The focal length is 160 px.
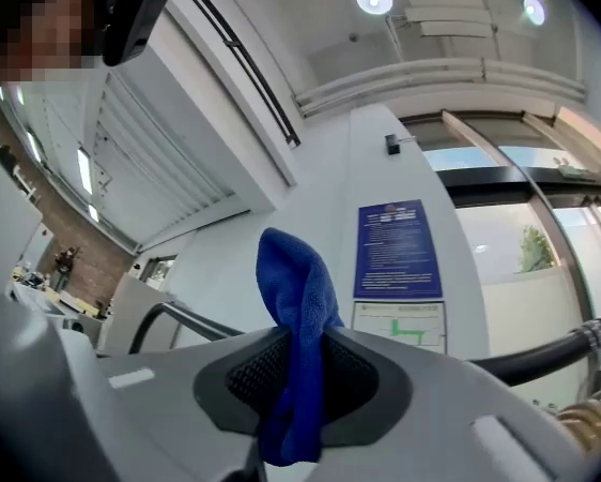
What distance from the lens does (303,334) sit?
3.51 inches

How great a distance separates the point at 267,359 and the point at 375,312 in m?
0.505

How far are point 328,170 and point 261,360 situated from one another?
1286mm

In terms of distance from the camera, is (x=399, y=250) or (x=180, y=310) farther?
(x=399, y=250)

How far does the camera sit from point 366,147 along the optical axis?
3.774ft

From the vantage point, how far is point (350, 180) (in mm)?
966

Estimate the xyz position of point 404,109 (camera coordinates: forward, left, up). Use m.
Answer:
(1.900, -1.630, 2.125)

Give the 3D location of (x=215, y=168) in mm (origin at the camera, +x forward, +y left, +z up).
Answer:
(1006, 587, 499)

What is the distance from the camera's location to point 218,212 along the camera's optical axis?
5.039 ft

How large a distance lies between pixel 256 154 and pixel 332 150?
0.739 metres

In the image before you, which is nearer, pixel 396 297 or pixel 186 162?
pixel 396 297

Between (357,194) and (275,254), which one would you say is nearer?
(275,254)

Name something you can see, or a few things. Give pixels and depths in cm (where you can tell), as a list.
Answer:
- pole (545, 357)
- cloth (294, 331): 9.4 cm

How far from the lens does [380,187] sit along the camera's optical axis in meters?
0.799

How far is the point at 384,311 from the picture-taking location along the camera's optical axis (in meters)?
0.455

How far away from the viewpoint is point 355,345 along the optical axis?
70mm

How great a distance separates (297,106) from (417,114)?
79.22 inches

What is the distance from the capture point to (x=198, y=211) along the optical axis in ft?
6.241
